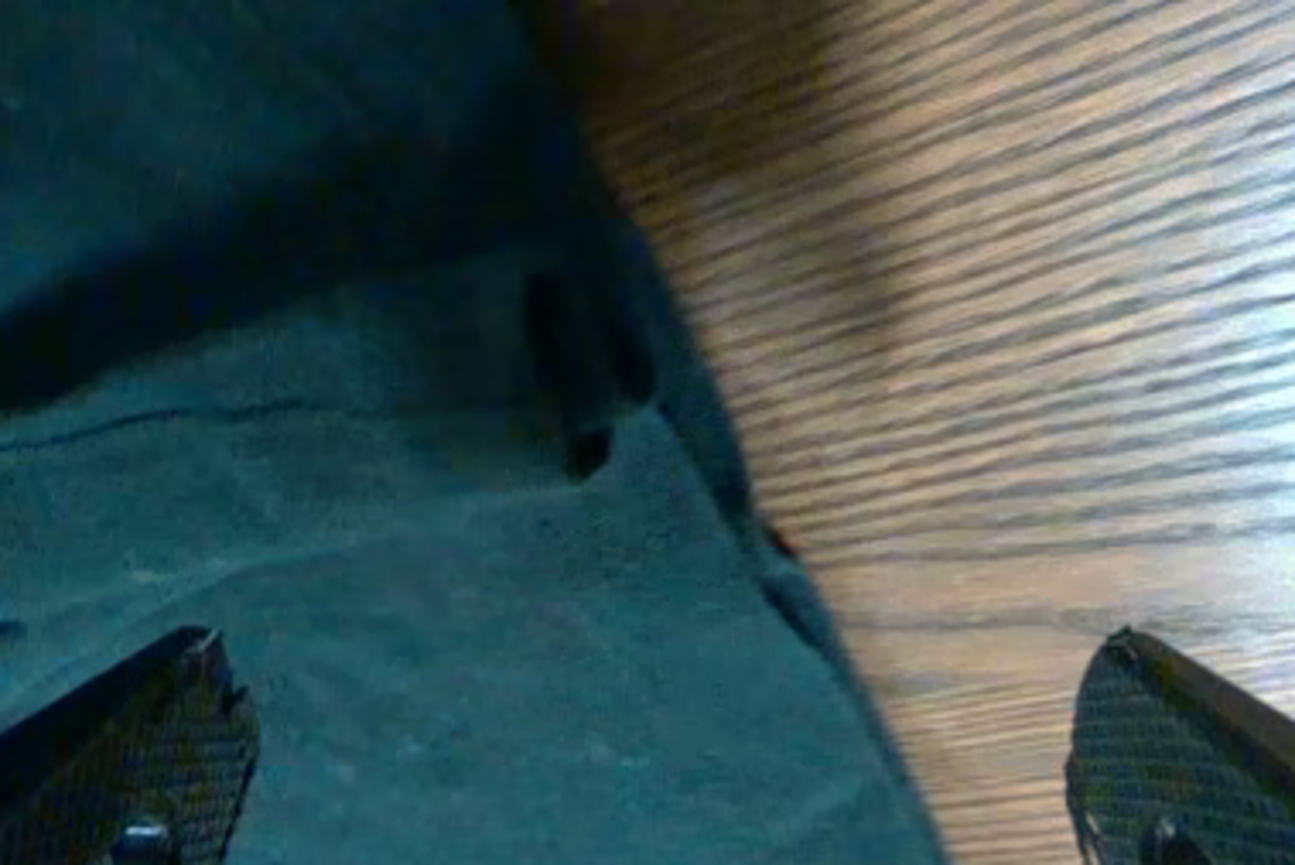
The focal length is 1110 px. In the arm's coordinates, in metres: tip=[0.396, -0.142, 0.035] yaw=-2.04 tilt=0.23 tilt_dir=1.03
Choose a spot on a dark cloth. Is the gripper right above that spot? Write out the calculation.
Dark cloth: pixel (186, 343)
Where the gripper would land: (739, 445)
Gap right in the image ≈ -0.067 m
Gap up in the image ≈ 0.009 m
Image right, in the arm's axes = (cos(yaw), sin(yaw)) = (cos(-2.04), sin(-2.04)) = (-0.452, -0.892)
Image up, in the arm's axes = (-sin(yaw), cos(yaw)) = (0.892, -0.452)
Move = gap right * image right + gap up * image up = -0.067 * (-0.452, -0.892) + 0.009 * (0.892, -0.452) = (0.038, 0.056) m
New position = tip + move = (0.396, -0.142) + (0.038, 0.056) = (0.434, -0.086) m
Distance to move = sqrt(0.038^2 + 0.056^2) = 0.068 m
Lined up (within 0.02 m)? 0.068 >= 0.02, so no
